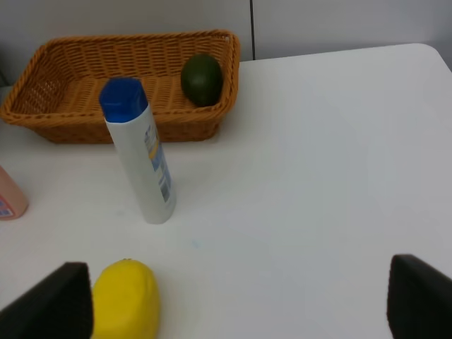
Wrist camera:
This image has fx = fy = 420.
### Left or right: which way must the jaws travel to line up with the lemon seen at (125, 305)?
left

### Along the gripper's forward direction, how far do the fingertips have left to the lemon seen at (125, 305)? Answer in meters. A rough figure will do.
0.19

